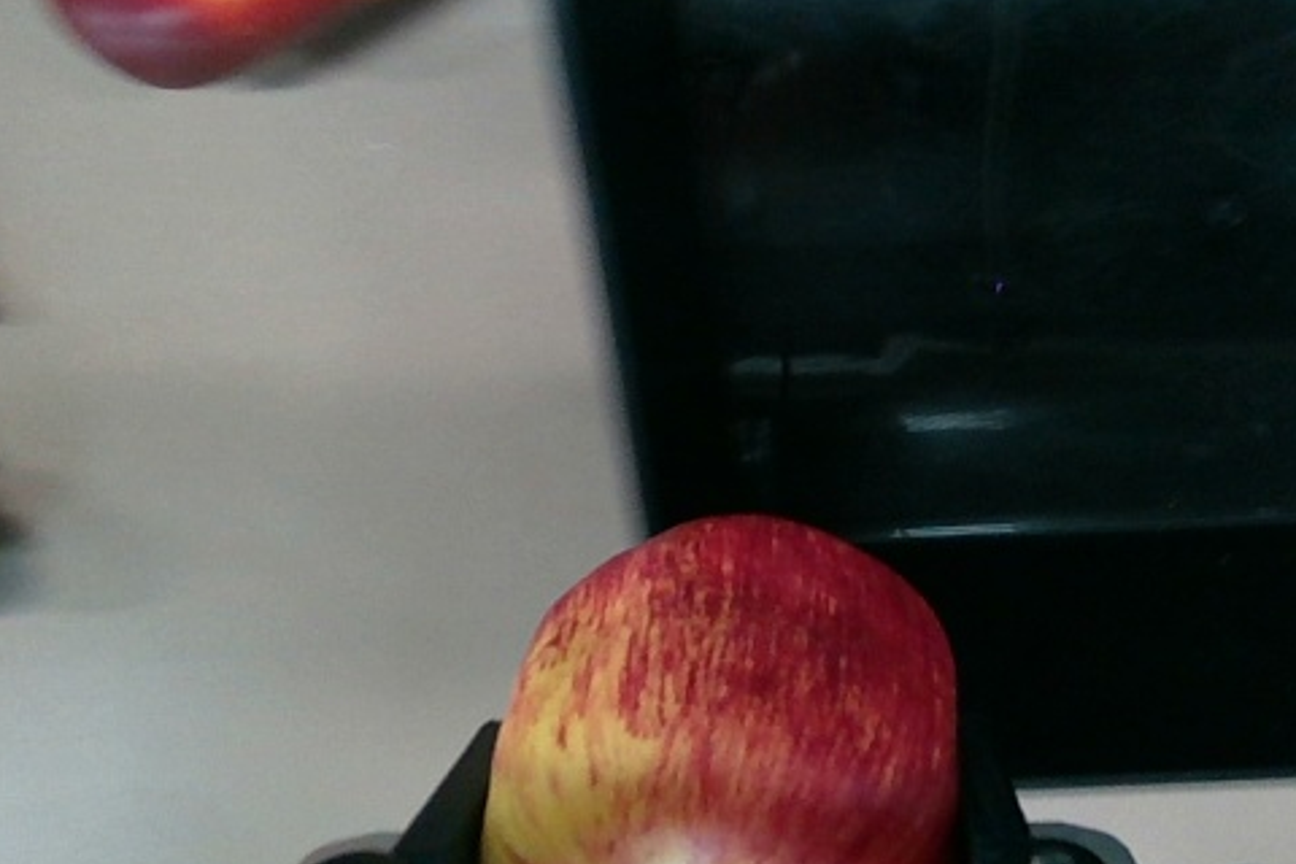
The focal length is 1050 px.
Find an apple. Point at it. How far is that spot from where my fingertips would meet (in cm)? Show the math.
Where the fingertips would meet: pixel (736, 766), depth: about 16.4 cm
Apple: pixel (719, 830), depth: about 11.7 cm
Forward = object depth - fingertip depth = 11.7 - 16.4 = -4.7 cm
Right of the fingertips: about 0.1 cm
Down from the fingertips: about -1.1 cm
Distance = sqrt(forward^2 + right^2 + down^2) = sqrt((-4.7)^2 + 0.1^2 + (-1.1)^2) = 4.8 cm
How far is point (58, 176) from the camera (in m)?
0.30
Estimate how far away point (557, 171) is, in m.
0.30
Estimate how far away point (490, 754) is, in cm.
14.6
